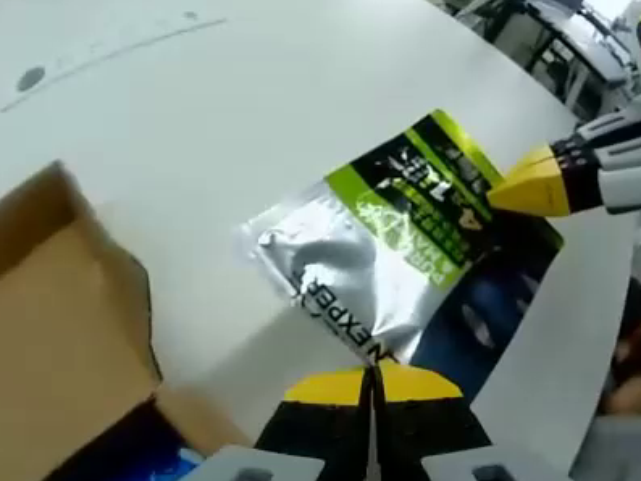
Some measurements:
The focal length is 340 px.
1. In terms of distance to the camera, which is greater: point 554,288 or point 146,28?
Point 146,28
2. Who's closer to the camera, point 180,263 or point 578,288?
Point 180,263
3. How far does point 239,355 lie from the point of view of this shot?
18.3cm
